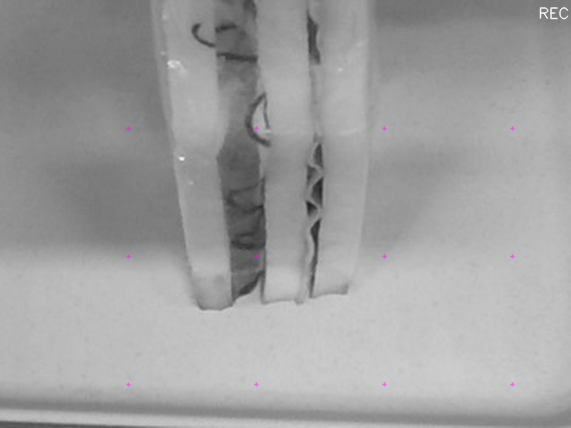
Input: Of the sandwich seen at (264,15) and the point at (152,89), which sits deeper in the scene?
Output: point at (152,89)
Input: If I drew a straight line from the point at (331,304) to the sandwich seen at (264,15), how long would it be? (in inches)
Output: 3.9
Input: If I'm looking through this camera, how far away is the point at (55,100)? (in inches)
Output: 9.0
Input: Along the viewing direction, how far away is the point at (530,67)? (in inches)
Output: 9.2
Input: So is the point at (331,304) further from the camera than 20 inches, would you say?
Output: Nope
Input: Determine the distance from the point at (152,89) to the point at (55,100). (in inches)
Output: 1.3
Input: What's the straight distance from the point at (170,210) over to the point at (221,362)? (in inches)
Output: 1.9
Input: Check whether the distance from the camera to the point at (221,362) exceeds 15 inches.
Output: Nope
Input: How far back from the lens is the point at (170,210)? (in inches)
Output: 8.8
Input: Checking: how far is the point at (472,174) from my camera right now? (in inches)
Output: 9.0
